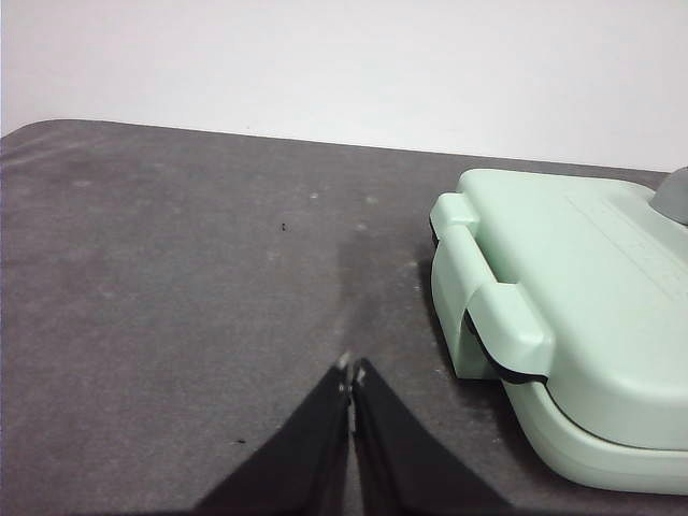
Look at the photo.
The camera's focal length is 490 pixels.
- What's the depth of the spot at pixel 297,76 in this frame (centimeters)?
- Roughly 65.6 centimeters.
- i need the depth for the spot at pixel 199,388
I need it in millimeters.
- Roughly 281 millimeters.
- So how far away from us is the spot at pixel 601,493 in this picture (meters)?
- Roughly 0.250 meters.
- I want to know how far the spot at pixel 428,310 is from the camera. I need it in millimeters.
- Roughly 373 millimeters.
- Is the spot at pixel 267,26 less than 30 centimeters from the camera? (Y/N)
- N.
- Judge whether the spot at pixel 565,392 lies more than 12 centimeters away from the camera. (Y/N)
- Y.
